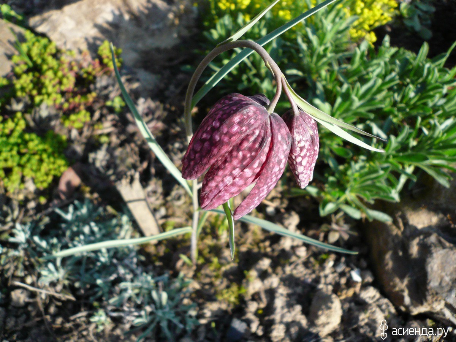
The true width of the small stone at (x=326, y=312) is 1.9 centimetres.
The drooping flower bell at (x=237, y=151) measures 3.1 centimetres across.
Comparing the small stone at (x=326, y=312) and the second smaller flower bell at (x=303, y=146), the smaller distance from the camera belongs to the second smaller flower bell.
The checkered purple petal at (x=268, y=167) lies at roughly 12.0 centimetres from the camera.
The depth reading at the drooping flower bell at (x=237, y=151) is 11.9 centimetres.
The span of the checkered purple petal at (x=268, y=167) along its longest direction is 3.4 centimetres.
